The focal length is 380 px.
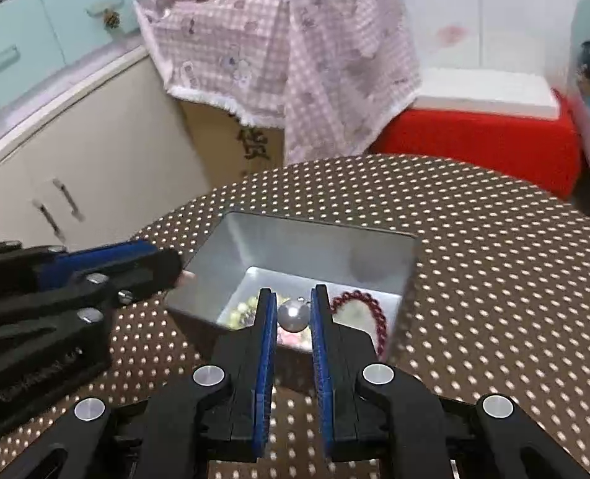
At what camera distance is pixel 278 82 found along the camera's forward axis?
0.834 metres

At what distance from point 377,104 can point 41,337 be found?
121.4cm

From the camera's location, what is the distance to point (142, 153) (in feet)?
3.263

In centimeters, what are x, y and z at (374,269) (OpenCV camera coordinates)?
(5.7, 2.2, 27.5)

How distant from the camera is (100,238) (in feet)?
2.983

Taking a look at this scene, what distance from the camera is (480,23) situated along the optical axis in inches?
46.45

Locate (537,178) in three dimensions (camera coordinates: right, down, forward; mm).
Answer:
(866, -201, 1161)

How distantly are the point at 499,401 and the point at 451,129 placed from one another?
4.168 feet

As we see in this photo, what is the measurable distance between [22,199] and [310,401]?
775 millimetres

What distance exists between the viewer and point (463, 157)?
1221 millimetres

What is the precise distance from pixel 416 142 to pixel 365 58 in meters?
0.381

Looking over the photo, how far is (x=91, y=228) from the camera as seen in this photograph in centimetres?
87.8

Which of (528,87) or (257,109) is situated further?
(528,87)

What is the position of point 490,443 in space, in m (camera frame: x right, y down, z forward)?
(0.034, 0.037, 0.054)

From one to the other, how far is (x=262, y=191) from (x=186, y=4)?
0.790 metres

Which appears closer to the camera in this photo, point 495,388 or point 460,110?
point 495,388

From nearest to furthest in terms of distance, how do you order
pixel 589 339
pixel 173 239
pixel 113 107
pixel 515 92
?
pixel 589 339, pixel 173 239, pixel 113 107, pixel 515 92

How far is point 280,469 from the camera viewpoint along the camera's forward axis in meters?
0.210

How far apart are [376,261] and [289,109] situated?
653 mm

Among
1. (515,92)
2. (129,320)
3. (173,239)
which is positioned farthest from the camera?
(515,92)

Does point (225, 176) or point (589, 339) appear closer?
point (589, 339)

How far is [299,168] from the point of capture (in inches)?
17.37

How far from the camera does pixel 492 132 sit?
1121mm
